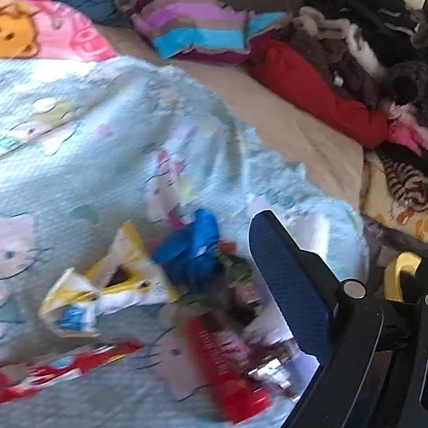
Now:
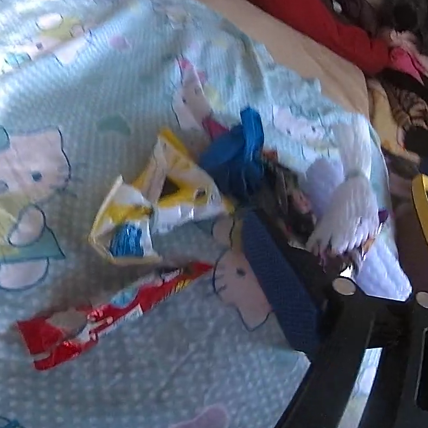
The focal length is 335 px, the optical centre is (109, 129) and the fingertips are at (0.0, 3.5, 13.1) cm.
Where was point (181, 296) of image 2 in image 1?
[117, 367]
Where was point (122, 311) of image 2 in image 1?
[60, 372]
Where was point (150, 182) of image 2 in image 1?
[101, 272]
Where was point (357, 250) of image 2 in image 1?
[290, 343]
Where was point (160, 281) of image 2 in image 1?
[94, 353]
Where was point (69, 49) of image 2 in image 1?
[57, 135]
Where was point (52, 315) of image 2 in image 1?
[5, 366]
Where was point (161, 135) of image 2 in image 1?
[122, 229]
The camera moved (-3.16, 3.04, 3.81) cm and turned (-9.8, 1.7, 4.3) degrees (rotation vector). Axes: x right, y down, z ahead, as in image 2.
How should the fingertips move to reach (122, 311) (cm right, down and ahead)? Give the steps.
Match in image 1: (60, 372)
Lens distortion: too large to triangulate
Estimated depth ≈ 14.9 cm
Right of the camera ≈ 0.7 cm
Down from the camera ≈ 9.1 cm
From the fingertips = (right, down, depth) − fingertips = (0.7, 9.1, 14.9) − (0.0, 3.5, 13.1) = (0.7, 5.6, 1.8) cm
Between the fingers? no
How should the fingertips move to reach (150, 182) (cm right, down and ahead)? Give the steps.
Match in image 1: (101, 272)
Lens distortion: noticeable, but triangulation still works here
With the camera's turn undone = (101, 272) rotated by (9.8, -1.7, -4.3) degrees = (100, 209)
Disparity in x = 100 − 150 = -50 px
Pixels from centre = 100 − 109 = -9 px
Depth = (focal length × move right − pixels from centre × move ahead) / disparity = (335 × (-3.16) − (-9) × 3.81) / (-50) = (-1058.6 − (-34.29)) / (-50) = -1024.31 / (-50) = 20.5 cm
Right of the camera = (x − centre x) × depth / focal length = (150 − 109) × 20.5 / 335 = 2.5 cm
Down from the camera = (y − centre y) × depth / focal length = (182 − 129) × 20.5 / 335 = 3.2 cm
From the fingertips = (right, down, depth) − fingertips = (2.5, 3.2, 20.5) − (0.0, 3.5, 13.1) = (2.5, -0.3, 7.4) cm
Between the fingers? no
